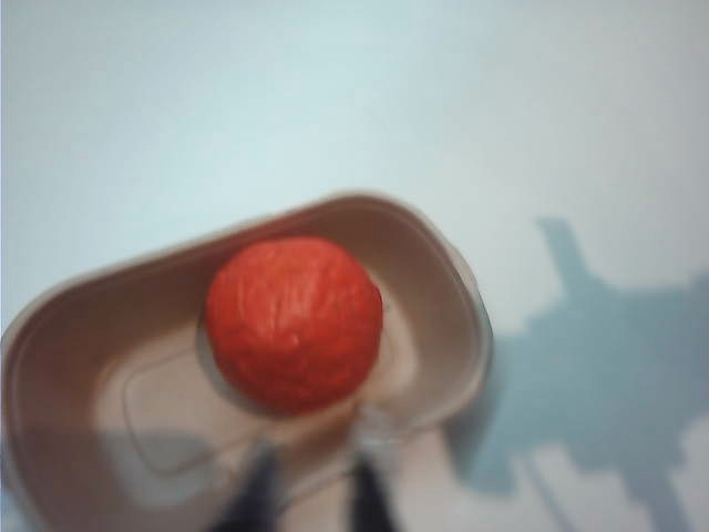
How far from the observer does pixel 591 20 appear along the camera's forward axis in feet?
1.184

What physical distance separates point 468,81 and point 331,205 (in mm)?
159

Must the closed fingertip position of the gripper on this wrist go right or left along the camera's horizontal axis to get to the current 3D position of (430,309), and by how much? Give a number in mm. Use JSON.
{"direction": "right", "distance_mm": 41}

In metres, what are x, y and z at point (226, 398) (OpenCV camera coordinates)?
(-0.061, 0.058, 0.224)

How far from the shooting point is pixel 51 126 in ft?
0.833

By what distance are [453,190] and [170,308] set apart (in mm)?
163

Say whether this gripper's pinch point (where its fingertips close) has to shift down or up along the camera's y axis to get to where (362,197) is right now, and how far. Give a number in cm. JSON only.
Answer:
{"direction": "up", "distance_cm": 6.8}

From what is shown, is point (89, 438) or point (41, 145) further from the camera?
point (41, 145)

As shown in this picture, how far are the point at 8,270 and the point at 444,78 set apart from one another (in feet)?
0.844

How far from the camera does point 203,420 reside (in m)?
0.220

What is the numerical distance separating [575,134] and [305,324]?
238 millimetres

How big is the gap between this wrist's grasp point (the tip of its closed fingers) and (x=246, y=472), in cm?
13.7

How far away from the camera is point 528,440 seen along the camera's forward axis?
0.244 meters

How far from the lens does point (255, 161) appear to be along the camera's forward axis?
269 millimetres

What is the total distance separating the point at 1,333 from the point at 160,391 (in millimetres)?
72

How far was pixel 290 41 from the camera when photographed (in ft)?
0.988

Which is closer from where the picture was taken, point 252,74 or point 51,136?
point 51,136

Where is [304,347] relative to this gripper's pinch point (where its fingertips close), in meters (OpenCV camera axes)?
(-0.011, -0.011, 0.072)

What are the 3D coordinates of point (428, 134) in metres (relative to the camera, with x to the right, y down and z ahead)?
(0.038, -0.078, 0.296)

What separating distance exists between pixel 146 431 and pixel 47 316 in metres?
0.065

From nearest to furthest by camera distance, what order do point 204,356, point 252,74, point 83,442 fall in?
point 83,442, point 204,356, point 252,74

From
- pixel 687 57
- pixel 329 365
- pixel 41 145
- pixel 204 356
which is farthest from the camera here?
pixel 687 57

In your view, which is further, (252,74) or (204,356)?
(252,74)

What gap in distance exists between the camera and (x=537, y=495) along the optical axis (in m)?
0.236

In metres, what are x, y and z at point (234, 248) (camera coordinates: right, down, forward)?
(-0.053, -0.008, 0.205)

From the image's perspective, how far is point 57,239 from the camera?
0.236 metres

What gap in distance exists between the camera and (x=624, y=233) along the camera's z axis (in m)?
0.298
